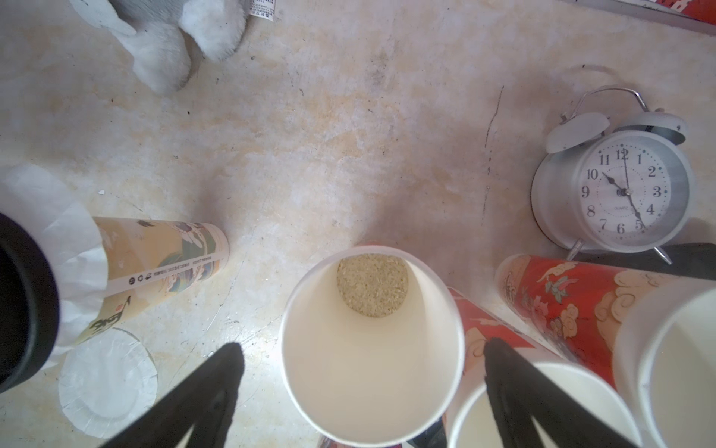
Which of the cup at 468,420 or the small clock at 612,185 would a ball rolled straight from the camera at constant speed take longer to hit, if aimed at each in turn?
the small clock
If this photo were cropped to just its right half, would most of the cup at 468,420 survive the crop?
yes
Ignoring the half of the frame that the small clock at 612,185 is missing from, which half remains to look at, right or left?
right
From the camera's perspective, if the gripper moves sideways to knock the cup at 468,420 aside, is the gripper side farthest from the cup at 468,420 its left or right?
left
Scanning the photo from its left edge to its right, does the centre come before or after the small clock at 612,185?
before
